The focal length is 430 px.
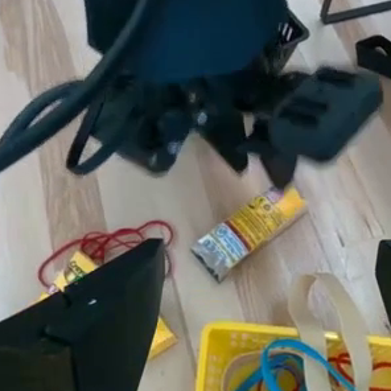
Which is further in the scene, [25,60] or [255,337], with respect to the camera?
[25,60]

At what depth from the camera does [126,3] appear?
13.2 cm

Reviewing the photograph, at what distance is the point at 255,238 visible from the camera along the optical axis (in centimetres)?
32.9

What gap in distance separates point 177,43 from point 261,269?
0.233 metres

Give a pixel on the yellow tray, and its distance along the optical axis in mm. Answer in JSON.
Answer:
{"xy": [337, 347], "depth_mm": 272}

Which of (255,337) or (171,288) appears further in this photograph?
(171,288)

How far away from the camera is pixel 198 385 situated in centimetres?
25.9

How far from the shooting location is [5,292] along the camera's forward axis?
1.141 ft

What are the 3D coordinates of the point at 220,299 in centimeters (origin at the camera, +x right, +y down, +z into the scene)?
(2.1, 8.0, 33.3)

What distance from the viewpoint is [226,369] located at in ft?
0.994

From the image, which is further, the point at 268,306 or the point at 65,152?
the point at 65,152

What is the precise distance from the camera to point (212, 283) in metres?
0.338

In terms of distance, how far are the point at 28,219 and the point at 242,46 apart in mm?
280

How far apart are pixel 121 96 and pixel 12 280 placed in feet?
0.681

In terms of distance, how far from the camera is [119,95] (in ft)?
0.711

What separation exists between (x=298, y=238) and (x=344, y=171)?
0.248 ft

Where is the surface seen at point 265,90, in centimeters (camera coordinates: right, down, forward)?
(3.8, -5.6, 22.6)

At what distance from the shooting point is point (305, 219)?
1.155ft
